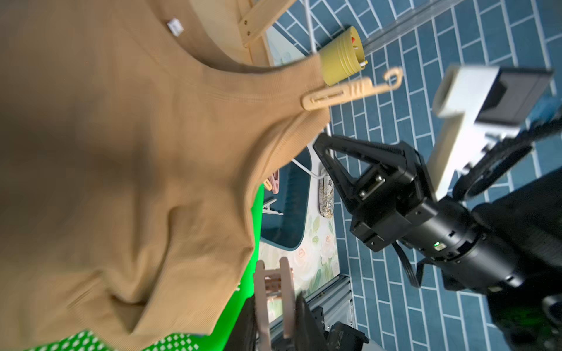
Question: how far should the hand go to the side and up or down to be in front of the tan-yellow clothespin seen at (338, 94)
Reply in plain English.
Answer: The move is 5.1 centimeters to the right and 8.0 centimeters up.

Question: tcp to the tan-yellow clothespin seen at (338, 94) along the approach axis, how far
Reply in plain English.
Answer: About 10.8 centimeters.

